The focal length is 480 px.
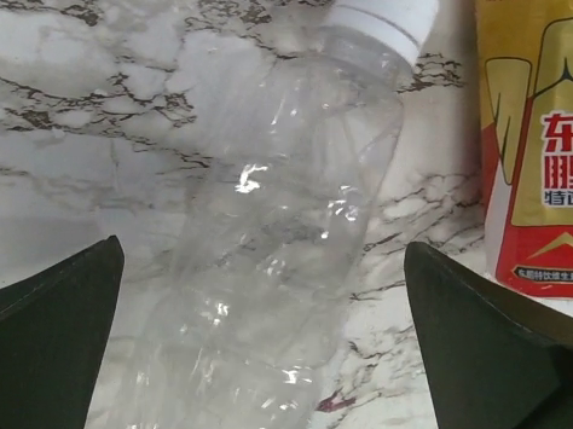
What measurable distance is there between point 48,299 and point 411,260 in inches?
3.90

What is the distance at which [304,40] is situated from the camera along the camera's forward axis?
166mm

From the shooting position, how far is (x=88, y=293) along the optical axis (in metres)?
0.12

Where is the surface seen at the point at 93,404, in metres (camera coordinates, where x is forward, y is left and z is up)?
(0.184, 0.074, -0.073)

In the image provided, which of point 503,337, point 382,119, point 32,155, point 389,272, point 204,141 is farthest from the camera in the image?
point 389,272

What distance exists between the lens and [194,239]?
17.7 cm

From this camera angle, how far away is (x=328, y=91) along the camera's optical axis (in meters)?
0.18

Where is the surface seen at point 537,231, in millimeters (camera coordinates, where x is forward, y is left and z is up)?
(187, -99, -7)

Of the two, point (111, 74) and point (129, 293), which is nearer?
point (111, 74)

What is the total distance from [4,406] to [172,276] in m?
0.09

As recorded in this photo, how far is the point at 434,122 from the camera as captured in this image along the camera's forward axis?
0.21m

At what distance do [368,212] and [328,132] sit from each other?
0.148 ft

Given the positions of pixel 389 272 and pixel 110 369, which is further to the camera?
pixel 389 272

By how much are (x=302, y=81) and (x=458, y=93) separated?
0.264 ft

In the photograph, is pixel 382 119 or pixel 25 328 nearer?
pixel 25 328

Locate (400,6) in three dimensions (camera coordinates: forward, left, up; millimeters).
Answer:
(137, -34, 62)

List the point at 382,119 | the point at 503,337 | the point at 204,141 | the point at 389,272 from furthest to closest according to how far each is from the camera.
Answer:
the point at 389,272 > the point at 382,119 > the point at 204,141 > the point at 503,337

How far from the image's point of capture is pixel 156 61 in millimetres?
147

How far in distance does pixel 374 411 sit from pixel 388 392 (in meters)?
0.01

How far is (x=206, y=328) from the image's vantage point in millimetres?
195

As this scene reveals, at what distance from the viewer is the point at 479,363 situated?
0.319ft

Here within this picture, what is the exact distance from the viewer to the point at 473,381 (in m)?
0.10

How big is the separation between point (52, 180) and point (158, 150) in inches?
1.34
